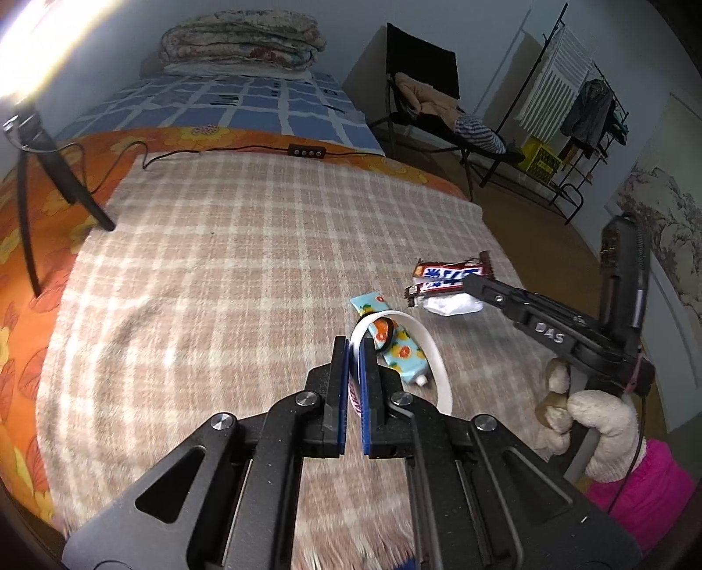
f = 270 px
How far is point <399, 98> from where the picture was taken?
[A] 43 centimetres [B] 67 centimetres [C] 105 centimetres
C
Work out how far the black remote located at <306, 152> is from the camera's viewpoint.
[A] 28 centimetres [B] 43 centimetres
B
please estimate depth for the light-blue snack packet located at <395, 346>
[A] 17 centimetres [B] 24 centimetres [C] 36 centimetres
B
